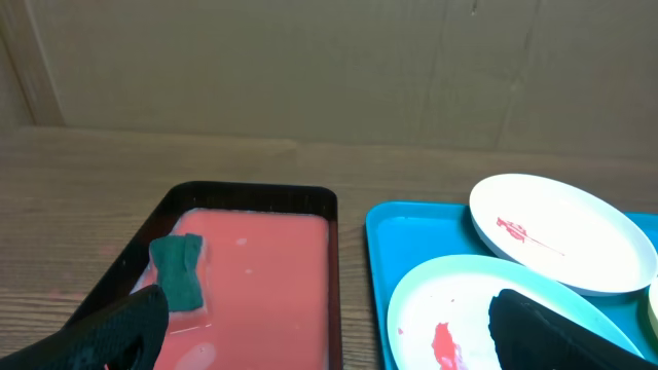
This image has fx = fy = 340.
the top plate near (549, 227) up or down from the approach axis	Down
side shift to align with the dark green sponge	Left 14.1 cm
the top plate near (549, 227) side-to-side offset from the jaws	Right 26.5 cm
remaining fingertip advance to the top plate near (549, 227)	26.7 cm
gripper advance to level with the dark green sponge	17.7 cm
